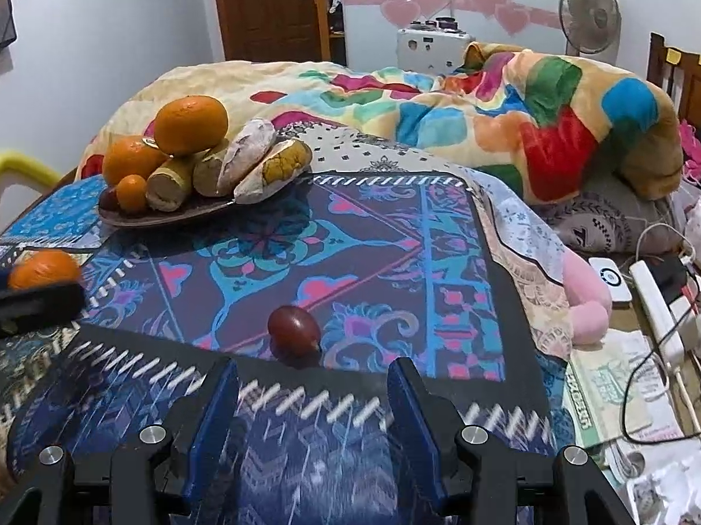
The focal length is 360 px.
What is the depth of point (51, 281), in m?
0.12
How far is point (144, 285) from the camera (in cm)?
20.3
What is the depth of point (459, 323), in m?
0.16
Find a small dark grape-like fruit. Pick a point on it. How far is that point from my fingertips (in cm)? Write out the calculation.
Where the fingertips would meet: pixel (313, 379), depth ≈ 12.9 cm
Small dark grape-like fruit: pixel (293, 328), depth ≈ 14.9 cm
Forward = object depth - fingertip depth = 14.9 - 12.9 = 2.0 cm
Right of the fingertips ≈ -0.8 cm
Down from the fingertips ≈ -1.6 cm
Straight-line distance = √(forward² + right² + down²) = √(2.0² + (-0.8)² + (-1.6)²) = 2.7 cm
